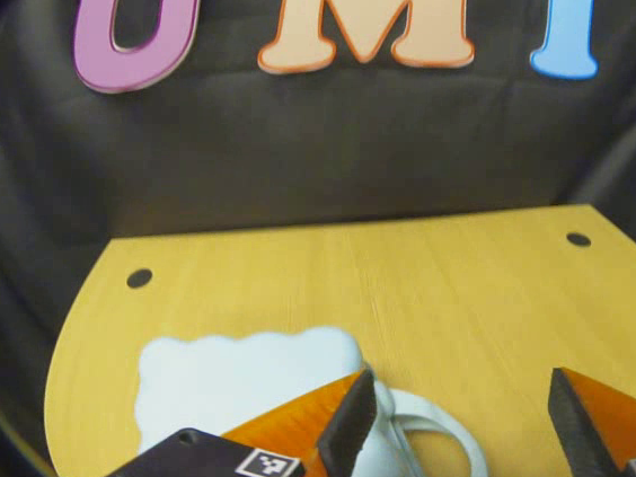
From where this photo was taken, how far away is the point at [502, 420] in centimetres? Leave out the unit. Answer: 31.7
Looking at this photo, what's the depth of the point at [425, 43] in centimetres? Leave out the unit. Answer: 49.5
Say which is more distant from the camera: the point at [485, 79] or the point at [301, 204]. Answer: point at [301, 204]
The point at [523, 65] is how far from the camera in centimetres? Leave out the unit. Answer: 50.5
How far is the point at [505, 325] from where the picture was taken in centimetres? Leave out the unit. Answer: 43.6
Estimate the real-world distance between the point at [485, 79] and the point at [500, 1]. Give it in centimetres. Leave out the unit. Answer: 17.1
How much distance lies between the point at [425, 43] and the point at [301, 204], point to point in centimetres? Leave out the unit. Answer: 39.2
